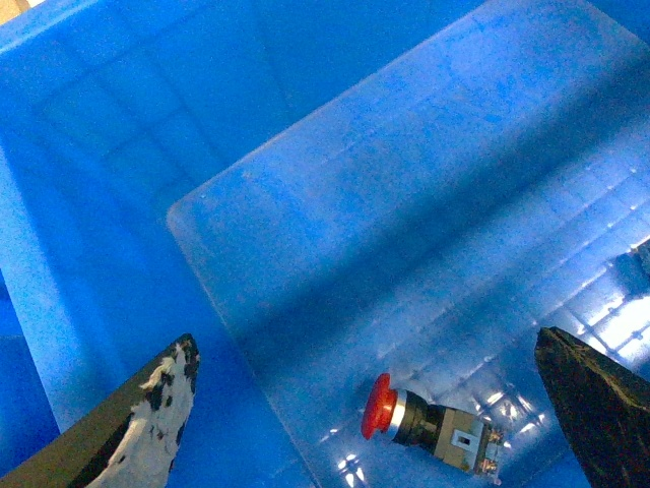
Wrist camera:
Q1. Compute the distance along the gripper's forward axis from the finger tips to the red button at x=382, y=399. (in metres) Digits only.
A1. 0.081

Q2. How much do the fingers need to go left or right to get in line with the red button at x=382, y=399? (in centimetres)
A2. right: 1.9

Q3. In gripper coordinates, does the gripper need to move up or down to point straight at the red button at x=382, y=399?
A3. down

